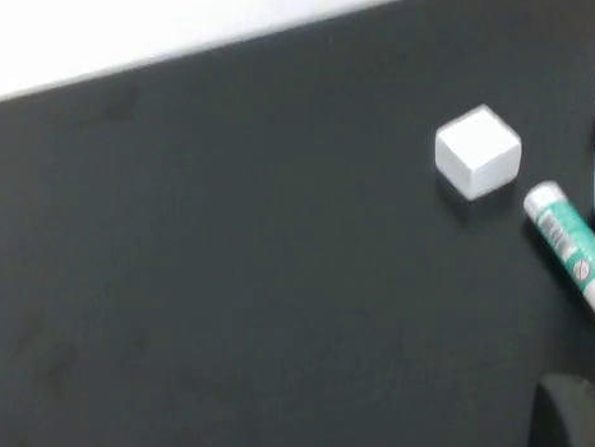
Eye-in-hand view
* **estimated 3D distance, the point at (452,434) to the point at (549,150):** 204mm
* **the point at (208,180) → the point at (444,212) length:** 156mm
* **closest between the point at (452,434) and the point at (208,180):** The point at (452,434)
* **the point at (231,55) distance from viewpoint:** 601mm
